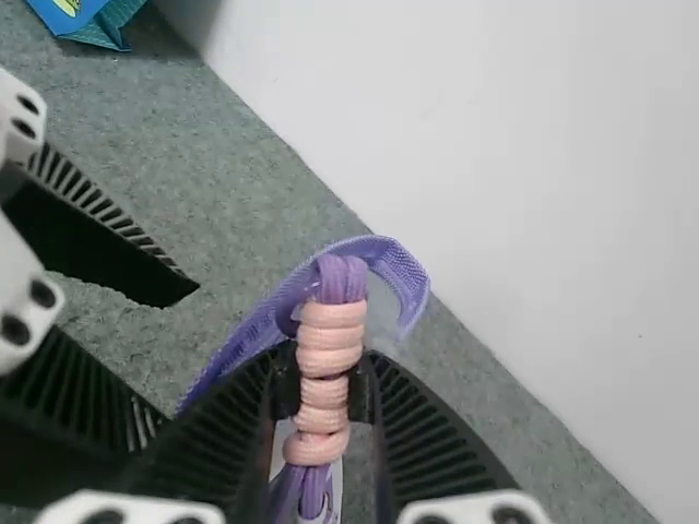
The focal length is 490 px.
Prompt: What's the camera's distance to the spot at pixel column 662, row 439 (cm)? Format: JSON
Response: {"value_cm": 47.1}

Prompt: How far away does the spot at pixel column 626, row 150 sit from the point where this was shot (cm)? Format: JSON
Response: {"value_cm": 40.8}

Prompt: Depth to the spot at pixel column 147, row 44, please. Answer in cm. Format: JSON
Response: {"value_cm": 58.5}

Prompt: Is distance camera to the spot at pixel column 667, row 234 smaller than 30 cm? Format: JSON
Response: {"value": false}

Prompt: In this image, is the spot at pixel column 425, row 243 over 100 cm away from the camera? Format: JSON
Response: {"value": false}

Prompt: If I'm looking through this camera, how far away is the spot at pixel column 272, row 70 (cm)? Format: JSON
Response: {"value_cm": 57.1}

